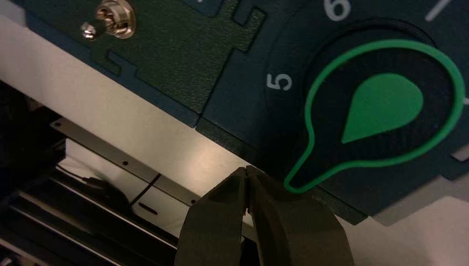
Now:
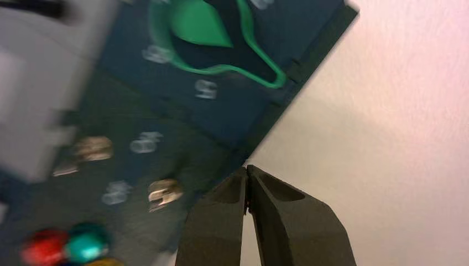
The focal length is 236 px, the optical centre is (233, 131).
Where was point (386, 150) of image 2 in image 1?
out of view
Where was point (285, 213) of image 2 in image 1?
on the gripper
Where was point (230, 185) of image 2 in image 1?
on the gripper
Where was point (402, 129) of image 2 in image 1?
out of view
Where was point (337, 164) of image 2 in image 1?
out of view
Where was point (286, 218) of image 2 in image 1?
on the gripper
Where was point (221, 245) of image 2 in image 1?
on the gripper
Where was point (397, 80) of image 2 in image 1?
out of view
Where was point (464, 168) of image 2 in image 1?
out of view
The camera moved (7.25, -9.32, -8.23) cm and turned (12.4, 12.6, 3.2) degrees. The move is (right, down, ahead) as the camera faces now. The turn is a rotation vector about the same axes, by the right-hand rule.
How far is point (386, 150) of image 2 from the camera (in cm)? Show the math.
Same point in image 1: out of view, so can't triangulate
Estimated depth ≈ 23.5 cm
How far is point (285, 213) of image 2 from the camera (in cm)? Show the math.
Same point in image 1: it moves with the camera, so can't triangulate
Estimated depth ≈ 7.9 cm
